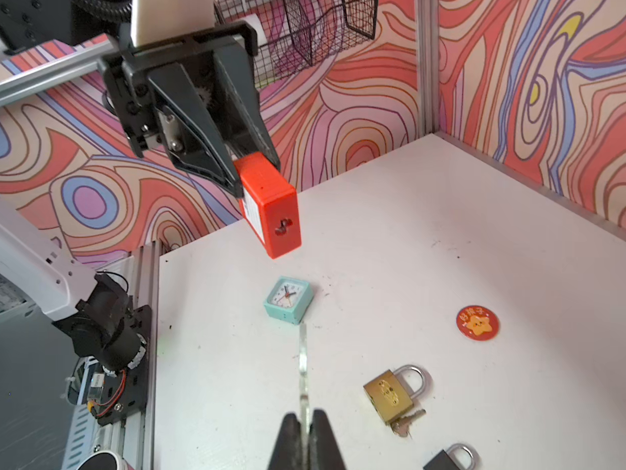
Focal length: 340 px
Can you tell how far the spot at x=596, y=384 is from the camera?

14.9 inches.

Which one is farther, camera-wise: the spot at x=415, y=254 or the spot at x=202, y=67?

The spot at x=415, y=254, by depth.

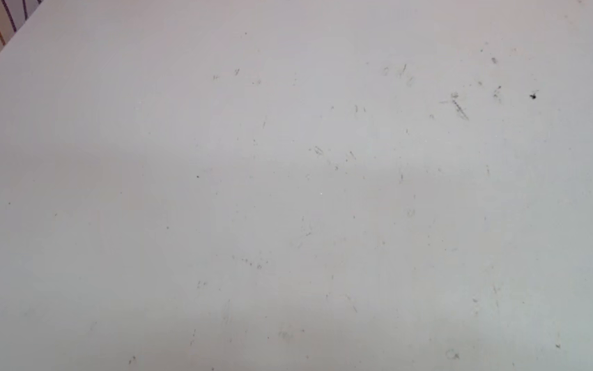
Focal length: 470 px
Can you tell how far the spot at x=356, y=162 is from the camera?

9.8 inches.

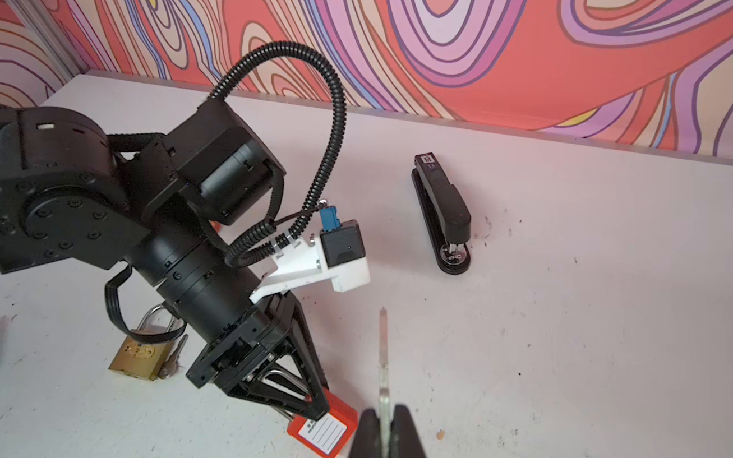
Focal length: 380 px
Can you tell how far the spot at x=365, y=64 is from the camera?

22.6 inches.

